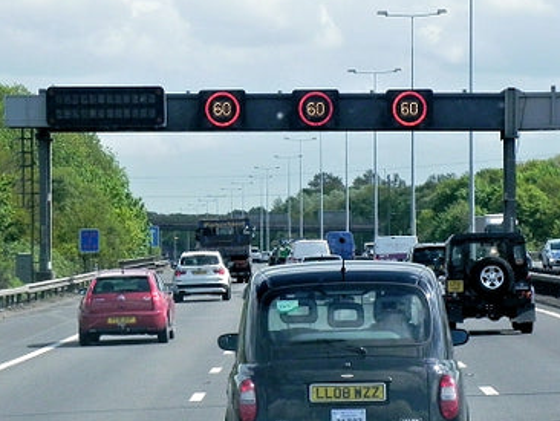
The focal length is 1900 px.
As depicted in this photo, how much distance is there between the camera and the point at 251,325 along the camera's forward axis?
12.9 metres

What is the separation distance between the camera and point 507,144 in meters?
63.0

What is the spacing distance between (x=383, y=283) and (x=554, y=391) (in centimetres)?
1078

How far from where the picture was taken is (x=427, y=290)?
42.5 feet

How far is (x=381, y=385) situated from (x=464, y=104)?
50.2 m

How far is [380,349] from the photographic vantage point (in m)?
12.7

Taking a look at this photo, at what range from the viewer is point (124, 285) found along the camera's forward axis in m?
36.6

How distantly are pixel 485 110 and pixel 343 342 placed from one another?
165ft

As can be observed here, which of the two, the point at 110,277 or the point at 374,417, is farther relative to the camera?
the point at 110,277

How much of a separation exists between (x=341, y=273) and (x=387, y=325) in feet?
1.61

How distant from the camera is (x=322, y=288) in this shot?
12937mm

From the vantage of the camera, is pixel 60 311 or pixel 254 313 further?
pixel 60 311

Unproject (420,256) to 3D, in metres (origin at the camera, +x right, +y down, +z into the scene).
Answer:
(3.78, 1.24, 51.32)

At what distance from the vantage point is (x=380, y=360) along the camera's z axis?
41.4 feet

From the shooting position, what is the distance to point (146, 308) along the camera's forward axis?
36488 mm

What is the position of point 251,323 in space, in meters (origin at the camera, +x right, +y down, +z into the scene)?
(-0.19, 0.77, 12.93)

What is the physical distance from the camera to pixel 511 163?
2415 inches

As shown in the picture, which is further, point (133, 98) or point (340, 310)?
point (133, 98)

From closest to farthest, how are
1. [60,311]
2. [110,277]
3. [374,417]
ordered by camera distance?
[374,417] < [110,277] < [60,311]

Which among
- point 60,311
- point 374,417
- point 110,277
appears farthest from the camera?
point 60,311

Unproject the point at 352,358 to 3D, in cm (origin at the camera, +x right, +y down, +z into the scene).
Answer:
(48, 98, 1262)

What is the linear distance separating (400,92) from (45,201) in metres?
12.6

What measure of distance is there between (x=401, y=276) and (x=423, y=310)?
0.31m
